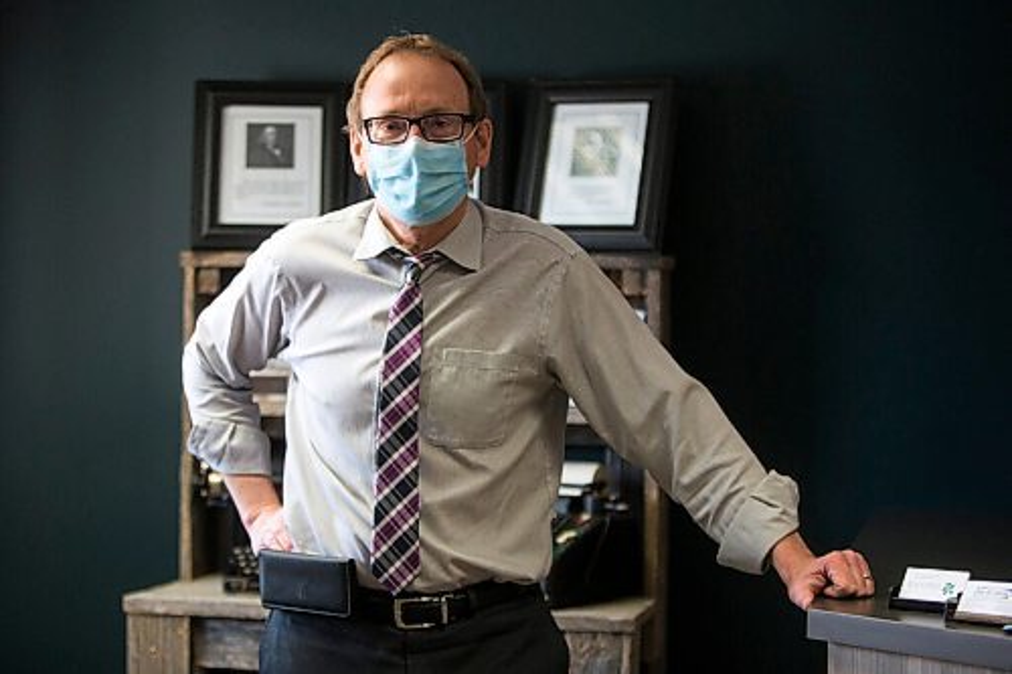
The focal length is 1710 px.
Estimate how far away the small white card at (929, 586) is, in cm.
224.6
